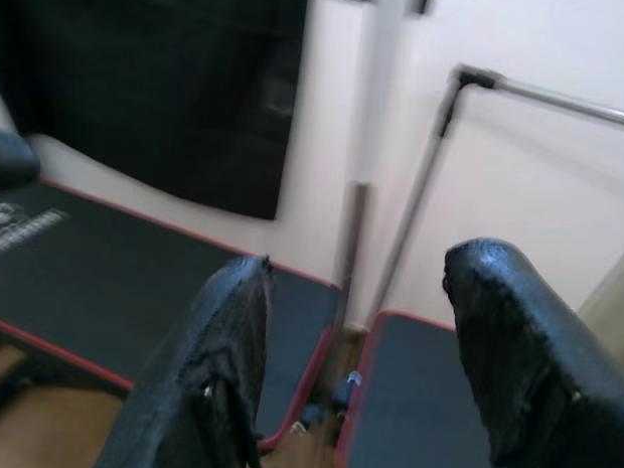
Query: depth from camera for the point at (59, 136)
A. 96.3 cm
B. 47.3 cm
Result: A
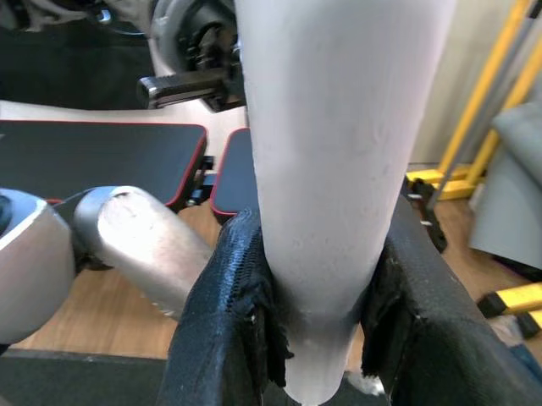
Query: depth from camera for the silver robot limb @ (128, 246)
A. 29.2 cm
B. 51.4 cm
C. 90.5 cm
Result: A
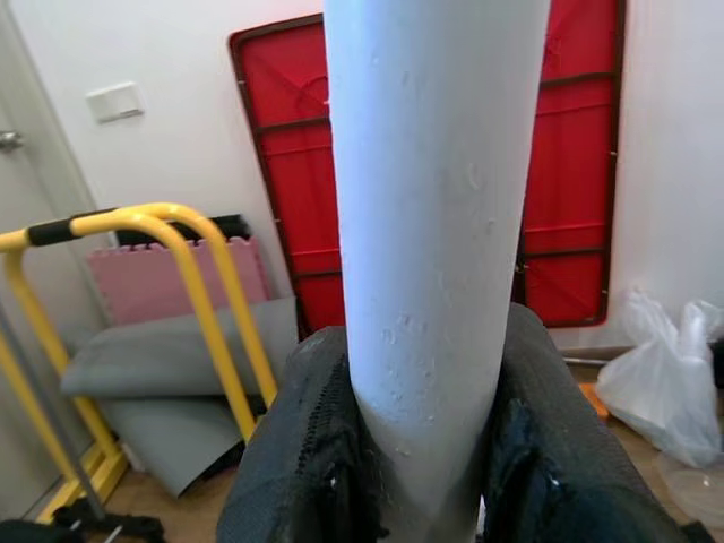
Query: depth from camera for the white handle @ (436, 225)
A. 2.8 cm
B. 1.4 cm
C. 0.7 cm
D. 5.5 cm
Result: D
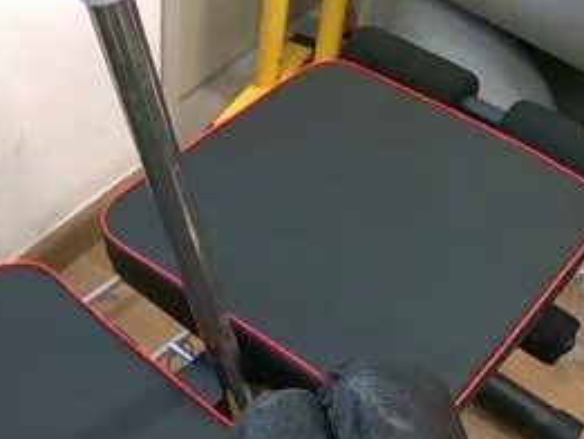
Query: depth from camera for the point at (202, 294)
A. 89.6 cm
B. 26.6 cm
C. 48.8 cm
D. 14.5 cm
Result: C
